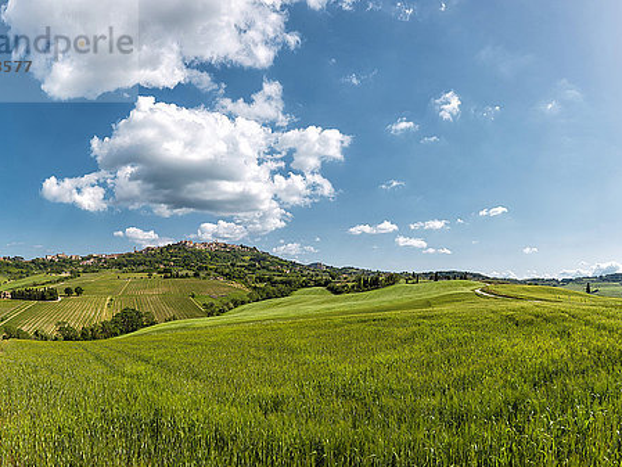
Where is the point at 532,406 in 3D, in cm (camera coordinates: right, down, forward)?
(485, 380, 613)

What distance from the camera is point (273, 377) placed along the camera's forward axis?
38.1 ft

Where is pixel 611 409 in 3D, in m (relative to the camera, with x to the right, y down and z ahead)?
(5.69, 3.35, 5.14)

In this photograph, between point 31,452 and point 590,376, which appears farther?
point 590,376

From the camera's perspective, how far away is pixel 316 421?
6477mm

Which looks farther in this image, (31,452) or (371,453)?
(31,452)

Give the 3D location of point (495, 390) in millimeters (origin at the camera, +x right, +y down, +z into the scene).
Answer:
(4697, 3998, 7230)

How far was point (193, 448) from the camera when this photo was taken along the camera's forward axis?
5.89 meters

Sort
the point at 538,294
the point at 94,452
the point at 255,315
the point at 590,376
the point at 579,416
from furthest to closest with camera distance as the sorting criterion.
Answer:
the point at 255,315 > the point at 538,294 > the point at 590,376 > the point at 94,452 > the point at 579,416

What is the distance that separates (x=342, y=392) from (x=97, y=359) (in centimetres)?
2164

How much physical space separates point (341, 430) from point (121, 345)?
3456cm

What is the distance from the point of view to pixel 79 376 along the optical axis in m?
14.8

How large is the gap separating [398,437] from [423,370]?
5755 mm

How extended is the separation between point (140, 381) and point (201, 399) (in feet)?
17.0

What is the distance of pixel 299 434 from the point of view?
19.2 ft

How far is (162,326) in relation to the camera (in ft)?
263

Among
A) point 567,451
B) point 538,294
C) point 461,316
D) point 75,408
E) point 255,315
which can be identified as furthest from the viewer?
point 255,315

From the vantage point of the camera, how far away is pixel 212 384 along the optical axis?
11.3 metres

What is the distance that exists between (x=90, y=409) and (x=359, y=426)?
7.17 metres

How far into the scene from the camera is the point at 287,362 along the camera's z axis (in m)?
14.7

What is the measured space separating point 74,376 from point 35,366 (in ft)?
22.1

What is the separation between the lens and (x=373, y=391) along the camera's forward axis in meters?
8.68

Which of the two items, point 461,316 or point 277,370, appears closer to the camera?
point 277,370
